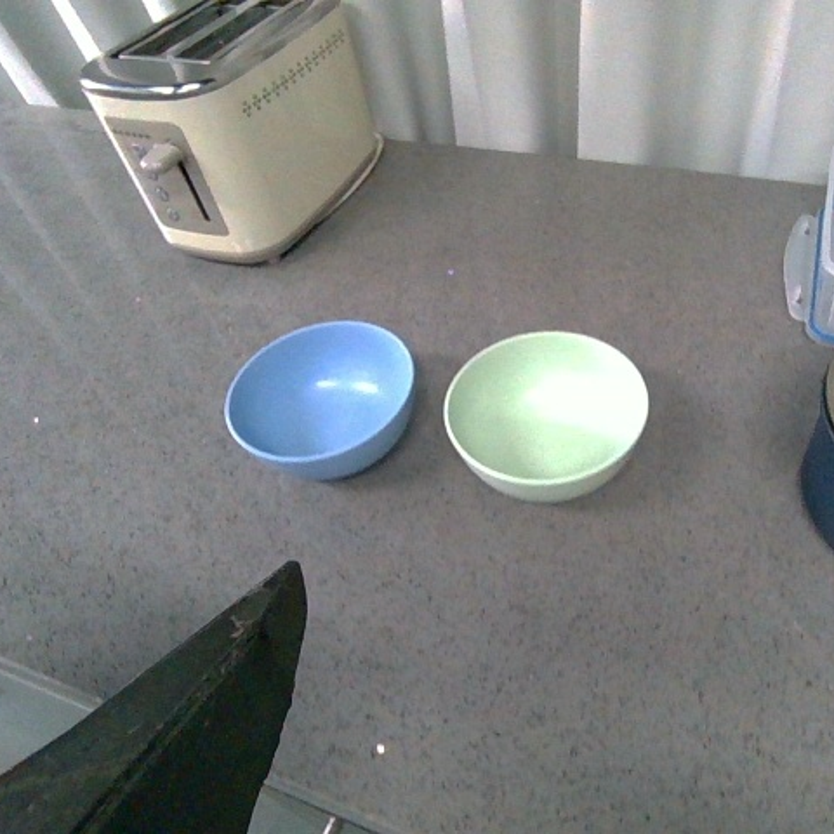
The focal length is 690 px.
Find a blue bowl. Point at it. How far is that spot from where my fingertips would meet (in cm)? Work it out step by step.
Where the fingertips would meet: pixel (571, 580), depth ≈ 10.0 cm
Blue bowl: pixel (317, 407), depth ≈ 52.5 cm
Ahead = object depth − fingertip depth = 52.5 − 10.0 = 42.5 cm
Right of the fingertips ≈ -15.9 cm
Down from the fingertips ≈ -3.6 cm
Total distance = √(ahead² + right² + down²) = √(42.5² + (-15.9)² + (-3.6)²) = 45.5 cm
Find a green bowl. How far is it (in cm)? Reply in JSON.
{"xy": [544, 412], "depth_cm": 50.7}
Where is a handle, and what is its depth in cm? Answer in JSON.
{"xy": [800, 252], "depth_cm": 59.3}
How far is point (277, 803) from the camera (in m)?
0.359
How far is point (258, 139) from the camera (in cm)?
59.0
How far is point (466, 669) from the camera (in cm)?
39.5
